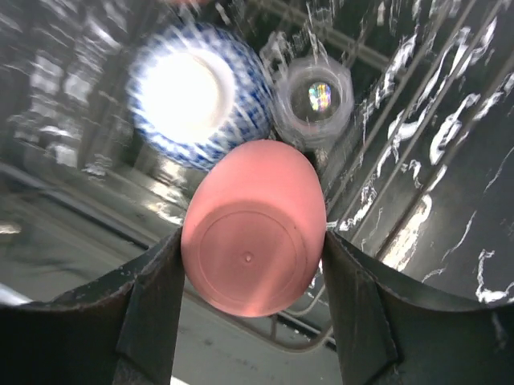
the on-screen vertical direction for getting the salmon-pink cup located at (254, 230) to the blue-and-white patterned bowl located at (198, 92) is up
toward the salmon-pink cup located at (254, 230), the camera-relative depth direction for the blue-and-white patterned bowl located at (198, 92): closer
